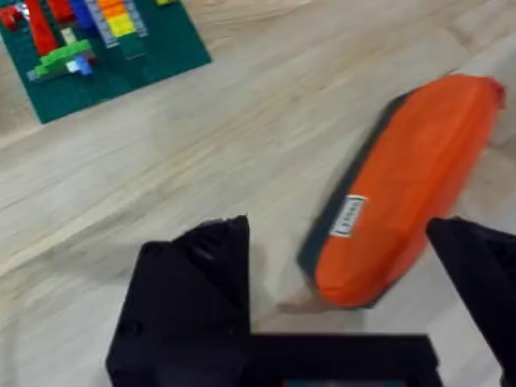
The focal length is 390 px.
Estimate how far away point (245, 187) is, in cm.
34.8
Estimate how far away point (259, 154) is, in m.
0.357
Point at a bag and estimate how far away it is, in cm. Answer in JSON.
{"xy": [415, 183], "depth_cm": 27.1}
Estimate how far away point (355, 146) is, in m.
0.375
